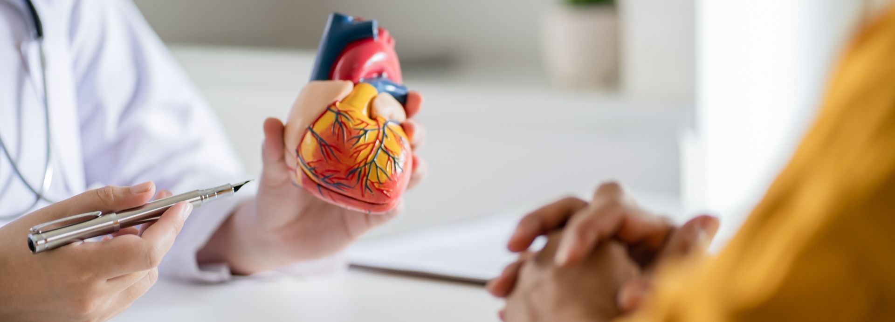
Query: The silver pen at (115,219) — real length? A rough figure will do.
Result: 13 cm
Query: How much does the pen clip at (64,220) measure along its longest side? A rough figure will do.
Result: 4 cm
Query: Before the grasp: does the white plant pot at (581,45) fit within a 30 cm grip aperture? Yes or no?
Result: yes
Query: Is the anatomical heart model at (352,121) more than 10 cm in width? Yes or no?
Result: no
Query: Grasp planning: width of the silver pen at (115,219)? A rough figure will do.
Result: 1 cm
